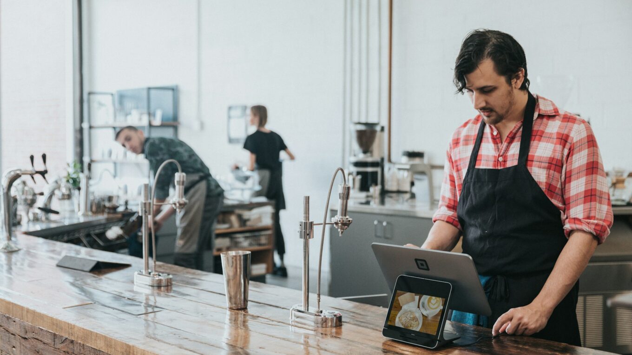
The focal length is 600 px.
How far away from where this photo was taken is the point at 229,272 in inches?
75.9

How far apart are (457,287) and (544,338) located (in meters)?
0.54

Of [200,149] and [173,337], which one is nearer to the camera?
[173,337]

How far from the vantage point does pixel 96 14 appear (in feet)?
28.7

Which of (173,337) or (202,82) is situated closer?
(173,337)

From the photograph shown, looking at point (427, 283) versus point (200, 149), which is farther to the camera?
point (200, 149)

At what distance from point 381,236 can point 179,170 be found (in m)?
2.10

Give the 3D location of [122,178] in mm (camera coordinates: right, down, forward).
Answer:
(-2698, 19, 8352)

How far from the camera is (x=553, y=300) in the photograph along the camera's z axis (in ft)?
5.80

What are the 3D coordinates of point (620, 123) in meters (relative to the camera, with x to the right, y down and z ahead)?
(2.13, -0.38, 4.18)

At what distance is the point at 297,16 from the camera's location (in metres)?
6.45

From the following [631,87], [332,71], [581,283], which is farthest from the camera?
[332,71]

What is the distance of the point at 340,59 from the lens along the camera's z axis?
19.9 ft

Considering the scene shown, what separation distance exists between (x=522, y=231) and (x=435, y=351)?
579 millimetres

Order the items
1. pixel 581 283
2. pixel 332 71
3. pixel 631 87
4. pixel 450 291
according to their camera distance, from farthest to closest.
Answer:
pixel 332 71, pixel 631 87, pixel 581 283, pixel 450 291

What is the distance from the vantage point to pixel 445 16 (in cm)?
507

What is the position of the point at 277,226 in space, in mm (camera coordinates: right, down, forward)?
(-393, 498, 6047)

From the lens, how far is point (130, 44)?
27.3 ft

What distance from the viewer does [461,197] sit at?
210cm

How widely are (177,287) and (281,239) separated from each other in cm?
383

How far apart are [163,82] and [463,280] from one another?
694 centimetres

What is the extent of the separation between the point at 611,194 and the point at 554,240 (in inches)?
86.9

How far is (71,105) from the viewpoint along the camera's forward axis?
8.38 m
